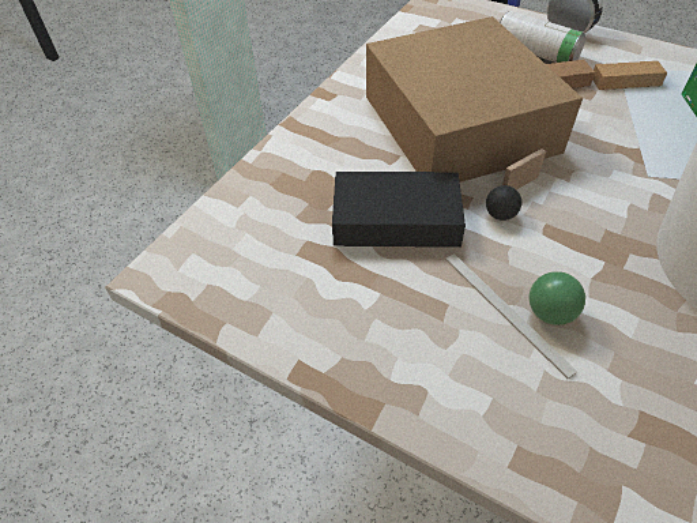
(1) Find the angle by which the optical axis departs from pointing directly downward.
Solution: approximately 40°
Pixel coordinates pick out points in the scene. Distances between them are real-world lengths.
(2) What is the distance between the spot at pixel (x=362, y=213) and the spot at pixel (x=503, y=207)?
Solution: approximately 16.7 cm
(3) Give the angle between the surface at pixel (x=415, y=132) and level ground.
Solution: approximately 90°
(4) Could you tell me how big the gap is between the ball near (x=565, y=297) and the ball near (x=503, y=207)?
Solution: approximately 10.2 cm
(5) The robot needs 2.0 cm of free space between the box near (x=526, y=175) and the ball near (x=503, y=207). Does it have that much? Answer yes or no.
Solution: no
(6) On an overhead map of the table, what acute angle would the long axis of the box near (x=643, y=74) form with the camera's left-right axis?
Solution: approximately 4°
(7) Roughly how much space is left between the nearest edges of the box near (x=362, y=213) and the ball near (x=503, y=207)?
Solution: approximately 3.3 cm
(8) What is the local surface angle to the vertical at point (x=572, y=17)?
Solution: approximately 0°
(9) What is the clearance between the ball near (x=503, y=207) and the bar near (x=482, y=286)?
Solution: approximately 7.3 cm
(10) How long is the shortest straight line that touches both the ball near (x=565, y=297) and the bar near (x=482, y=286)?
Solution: approximately 1.2 cm
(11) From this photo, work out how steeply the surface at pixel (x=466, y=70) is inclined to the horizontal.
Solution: approximately 0°
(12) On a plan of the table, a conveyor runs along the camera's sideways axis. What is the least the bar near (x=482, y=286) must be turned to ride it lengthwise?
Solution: approximately 56°
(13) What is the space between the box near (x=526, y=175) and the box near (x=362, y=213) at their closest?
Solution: approximately 5.9 cm
